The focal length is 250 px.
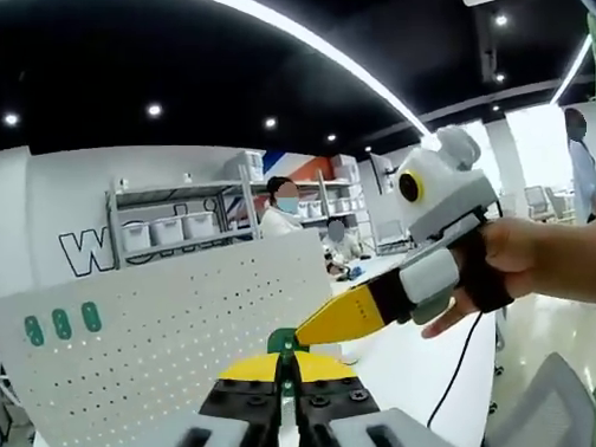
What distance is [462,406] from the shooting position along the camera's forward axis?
28.3 cm

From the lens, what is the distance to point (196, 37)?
1.683 metres

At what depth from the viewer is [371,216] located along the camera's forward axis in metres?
5.265

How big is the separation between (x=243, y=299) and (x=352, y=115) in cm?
438.8

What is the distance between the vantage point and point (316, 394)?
6.7 centimetres

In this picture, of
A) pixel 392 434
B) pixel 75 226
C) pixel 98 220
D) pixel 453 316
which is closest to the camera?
pixel 392 434

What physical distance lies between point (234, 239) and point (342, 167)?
9.417 ft

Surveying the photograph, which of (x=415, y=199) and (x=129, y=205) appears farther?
(x=129, y=205)

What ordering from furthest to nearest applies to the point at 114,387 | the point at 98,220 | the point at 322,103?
1. the point at 322,103
2. the point at 98,220
3. the point at 114,387

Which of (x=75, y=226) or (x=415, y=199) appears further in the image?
(x=75, y=226)

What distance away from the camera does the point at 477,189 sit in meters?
0.146

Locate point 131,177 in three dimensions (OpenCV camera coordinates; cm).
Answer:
(-189.6, -55.2, 238.4)

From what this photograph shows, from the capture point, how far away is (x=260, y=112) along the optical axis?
11.147 feet

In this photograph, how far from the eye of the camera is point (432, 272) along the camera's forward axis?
117 millimetres

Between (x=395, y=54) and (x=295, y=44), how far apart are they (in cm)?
132.1

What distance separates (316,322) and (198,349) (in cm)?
32.6

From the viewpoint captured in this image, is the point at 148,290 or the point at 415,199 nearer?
the point at 415,199

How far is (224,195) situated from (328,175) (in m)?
2.613

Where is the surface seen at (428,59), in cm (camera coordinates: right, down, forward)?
(183.1, -226.7, 254.9)

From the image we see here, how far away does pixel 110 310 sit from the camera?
267 millimetres

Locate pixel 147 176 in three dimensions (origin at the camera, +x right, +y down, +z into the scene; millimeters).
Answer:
(-1769, -576, 2536)

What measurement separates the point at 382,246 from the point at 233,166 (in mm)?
2060

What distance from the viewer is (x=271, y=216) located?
181.7 centimetres
